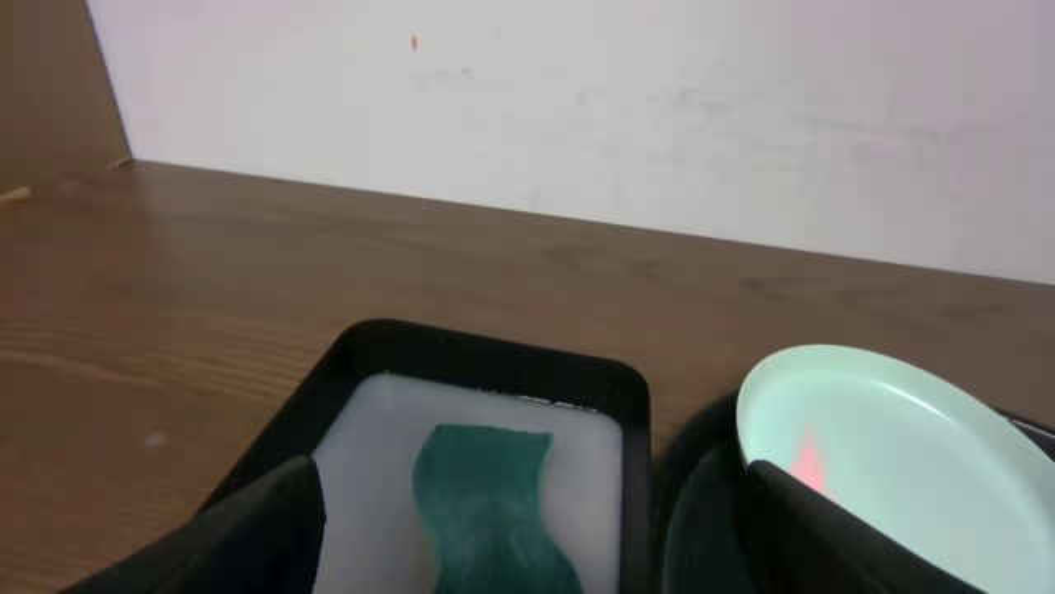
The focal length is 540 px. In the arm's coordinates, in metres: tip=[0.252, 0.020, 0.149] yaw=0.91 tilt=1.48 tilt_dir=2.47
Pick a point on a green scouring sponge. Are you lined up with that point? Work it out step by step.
Green scouring sponge: pixel (482, 462)
Going straight down, the gripper lands: below the picture
Offset right in the picture ≈ -0.011 m
Offset up in the picture ≈ 0.120 m
Picture right, in the arm's axes = (cos(yaw), sin(yaw)) = (cos(0.91), sin(0.91)) = (0.614, 0.790)
Picture up, in the arm's axes = (-sin(yaw), cos(yaw)) = (-0.790, 0.614)
Move = offset right * picture right + offset up * picture up = -0.011 * (0.614, 0.790) + 0.120 * (-0.790, 0.614) = (-0.102, 0.065) m
Goal = tip + move = (0.252, 0.020) + (-0.102, 0.065) = (0.150, 0.085) m
Distance to move = sqrt((-0.102)^2 + 0.065^2) = 0.121 m
Lined up (within 0.02 m)? 0.121 >= 0.02, so no
